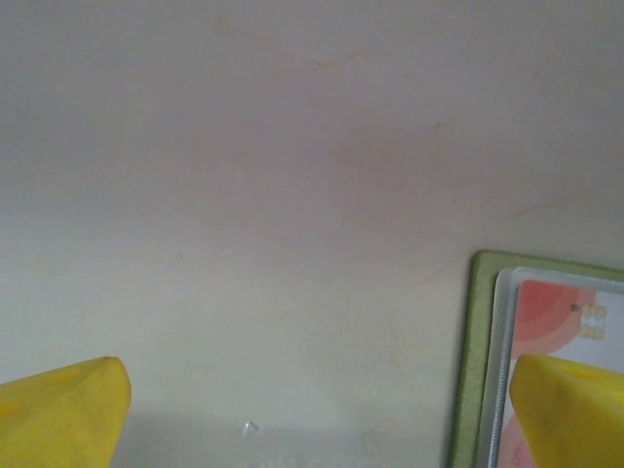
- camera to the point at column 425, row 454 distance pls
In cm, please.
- 13.6 centimetres
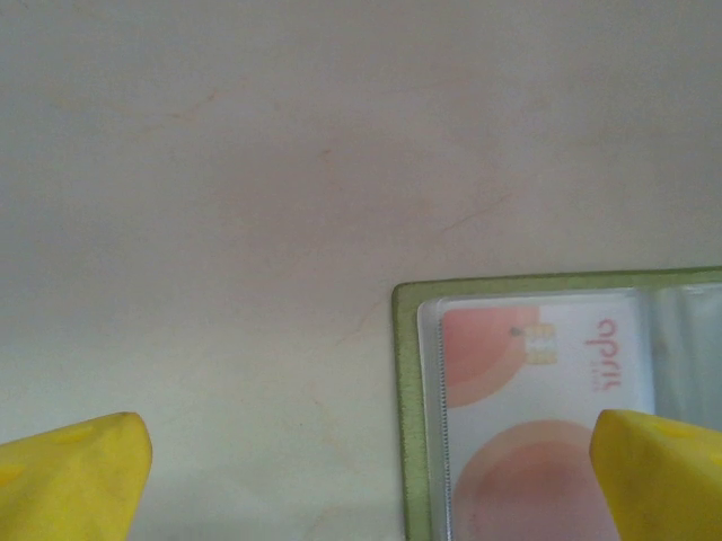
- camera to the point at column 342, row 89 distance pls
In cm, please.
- 14.5 centimetres
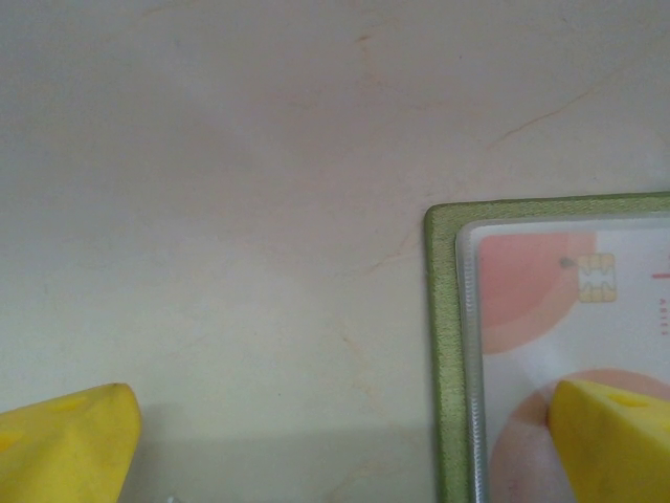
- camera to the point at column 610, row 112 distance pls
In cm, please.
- 10.4 centimetres
